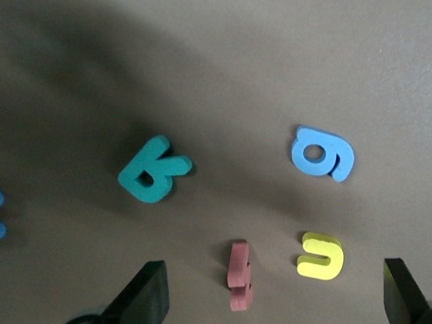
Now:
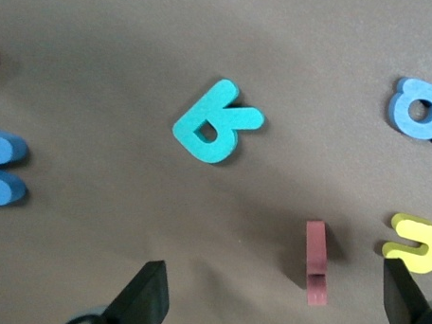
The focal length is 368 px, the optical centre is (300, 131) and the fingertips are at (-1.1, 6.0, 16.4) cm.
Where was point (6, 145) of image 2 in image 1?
out of view
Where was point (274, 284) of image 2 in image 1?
[209, 294]
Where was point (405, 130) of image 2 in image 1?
[301, 169]
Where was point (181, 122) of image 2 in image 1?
[124, 172]
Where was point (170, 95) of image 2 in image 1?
[114, 150]
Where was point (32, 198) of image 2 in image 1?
[12, 237]
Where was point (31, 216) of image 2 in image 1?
[13, 250]
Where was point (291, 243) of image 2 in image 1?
[221, 261]
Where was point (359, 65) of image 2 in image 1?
[263, 117]
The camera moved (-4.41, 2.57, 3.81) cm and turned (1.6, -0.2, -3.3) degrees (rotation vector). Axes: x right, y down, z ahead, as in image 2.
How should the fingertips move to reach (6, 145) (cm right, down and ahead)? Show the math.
Same point in image 1: out of view, so can't triangulate
Estimated depth ≈ 15.8 cm
Right of the camera ≈ -12.8 cm
Down from the camera ≈ 0.6 cm
From the fingertips = (right, down, depth) − fingertips = (-12.8, 0.6, 15.8) − (-1.1, 6.0, 16.4) = (-11.7, -5.4, -0.6) cm
Between the fingers? no
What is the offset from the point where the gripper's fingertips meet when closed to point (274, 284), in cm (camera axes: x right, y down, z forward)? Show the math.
Same point in image 1: (209, 294)
Lens distortion: small
Corrected for the turn = (209, 294) rotated by (-1.6, 0.2, 3.3) degrees = (200, 301)
Shift in x = 200 − 274 = -74 px
Pixels from centre = 200 − 300 = -100 px
Depth = (focal length × move right − pixels from centre × move ahead) ÷ shift = (368 × (-4.41) − (-100) × 3.81) ÷ (-74) = (-1622.88 − (-381)) ÷ (-74) = -1241.88 ÷ (-74) = 16.8 cm
Right of the camera = (x − centre x) × depth ÷ focal length = (274 − 300) × 16.8 ÷ 368 = -1.2 cm
Down from the camera = (y − centre y) × depth ÷ focal length = (284 − 131) × 16.8 ÷ 368 = 7.0 cm
From the fingertips = (right, down, depth) − fingertips = (-1.2, 7.0, 16.8) − (-1.1, 6.0, 16.4) = (-0.1, 1.0, 0.4) cm
Between the fingers? maybe
